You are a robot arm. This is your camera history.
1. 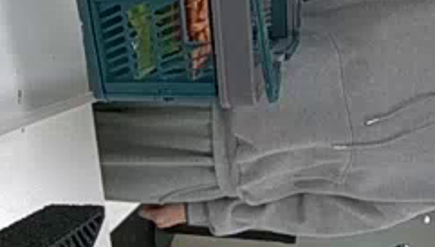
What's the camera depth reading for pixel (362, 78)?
About 23.8 inches from the camera.

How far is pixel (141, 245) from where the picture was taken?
Estimated at 96.2 inches.

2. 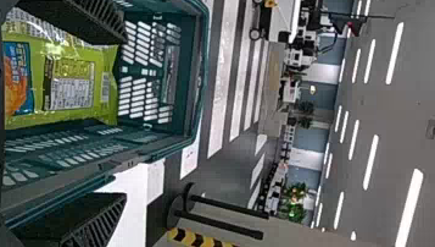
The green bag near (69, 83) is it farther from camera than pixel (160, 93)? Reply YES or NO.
NO

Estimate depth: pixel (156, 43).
It's 16.0 inches away.

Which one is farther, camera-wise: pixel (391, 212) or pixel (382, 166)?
Pixel (382, 166) is further away.

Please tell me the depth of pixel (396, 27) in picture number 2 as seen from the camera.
218.7 inches, roughly.

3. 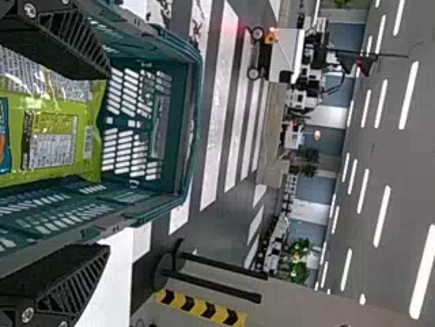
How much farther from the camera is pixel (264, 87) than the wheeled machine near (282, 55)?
66.0 inches behind.

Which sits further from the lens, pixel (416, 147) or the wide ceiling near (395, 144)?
The farther one is the wide ceiling near (395, 144).

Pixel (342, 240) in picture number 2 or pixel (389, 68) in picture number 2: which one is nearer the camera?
Pixel (342, 240) in picture number 2 is nearer.

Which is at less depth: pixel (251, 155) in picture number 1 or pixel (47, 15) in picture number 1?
Pixel (47, 15) in picture number 1 is nearer the lens.

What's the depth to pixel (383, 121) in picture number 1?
It's roughly 24.3 inches from the lens.

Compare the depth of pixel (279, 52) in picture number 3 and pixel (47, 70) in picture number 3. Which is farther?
That's pixel (279, 52) in picture number 3.

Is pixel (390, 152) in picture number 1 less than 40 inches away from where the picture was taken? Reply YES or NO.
YES

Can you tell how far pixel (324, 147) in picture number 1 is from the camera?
About 24.8 inches.

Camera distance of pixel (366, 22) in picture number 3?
Close to 457.9 inches.

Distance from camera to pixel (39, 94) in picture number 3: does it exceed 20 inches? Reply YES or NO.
NO

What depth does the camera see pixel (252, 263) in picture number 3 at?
Looks like 330.8 inches.

